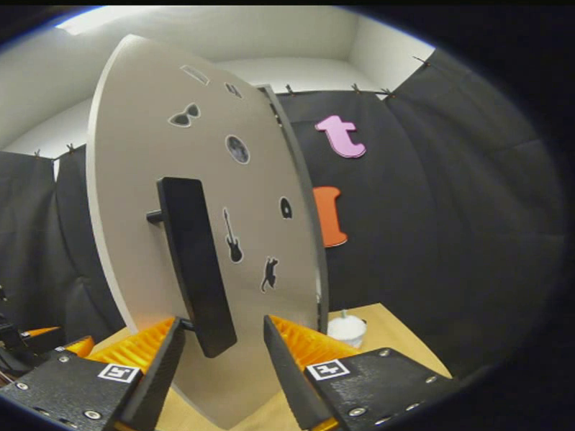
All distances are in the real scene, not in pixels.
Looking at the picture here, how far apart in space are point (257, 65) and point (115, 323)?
193.6cm

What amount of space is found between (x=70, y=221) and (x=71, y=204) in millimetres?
97

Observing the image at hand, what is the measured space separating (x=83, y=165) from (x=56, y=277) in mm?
660

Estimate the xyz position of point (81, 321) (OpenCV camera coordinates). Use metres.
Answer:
(-0.921, 0.576, 0.624)

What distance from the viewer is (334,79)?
148.6 centimetres

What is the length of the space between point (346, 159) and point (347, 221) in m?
0.266

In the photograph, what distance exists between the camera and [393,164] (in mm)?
852

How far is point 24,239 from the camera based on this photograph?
553mm

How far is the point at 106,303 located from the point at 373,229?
1.155 meters

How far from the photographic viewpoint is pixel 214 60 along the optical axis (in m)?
1.178

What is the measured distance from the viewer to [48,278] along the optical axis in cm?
59.4

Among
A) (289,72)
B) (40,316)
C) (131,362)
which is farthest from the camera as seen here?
(289,72)

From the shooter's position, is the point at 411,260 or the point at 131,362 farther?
the point at 411,260

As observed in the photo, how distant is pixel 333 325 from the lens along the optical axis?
0.545 m

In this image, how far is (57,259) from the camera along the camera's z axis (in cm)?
63.1

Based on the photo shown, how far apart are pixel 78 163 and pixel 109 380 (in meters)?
1.218

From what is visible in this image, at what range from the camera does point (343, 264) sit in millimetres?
814

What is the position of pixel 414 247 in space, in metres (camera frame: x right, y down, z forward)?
(0.537, 0.128, 0.828)

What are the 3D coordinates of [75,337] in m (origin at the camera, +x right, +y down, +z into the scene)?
(-1.000, 0.701, 0.598)

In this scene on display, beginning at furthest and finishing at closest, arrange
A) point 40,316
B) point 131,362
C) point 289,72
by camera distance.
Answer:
point 289,72 > point 40,316 > point 131,362

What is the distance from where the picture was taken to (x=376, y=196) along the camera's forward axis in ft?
2.740

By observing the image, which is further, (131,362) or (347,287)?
(347,287)

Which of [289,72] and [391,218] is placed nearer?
[391,218]
